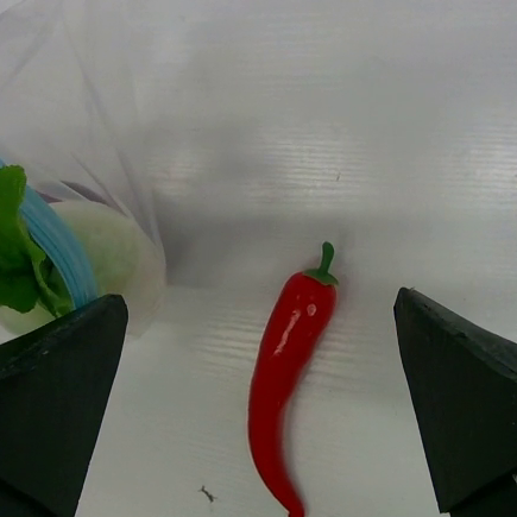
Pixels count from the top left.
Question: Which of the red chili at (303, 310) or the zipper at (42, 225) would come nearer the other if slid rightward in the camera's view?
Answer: the zipper

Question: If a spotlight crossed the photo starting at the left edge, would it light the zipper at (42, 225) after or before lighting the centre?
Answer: before

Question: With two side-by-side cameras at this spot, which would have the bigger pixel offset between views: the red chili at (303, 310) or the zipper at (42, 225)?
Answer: the zipper

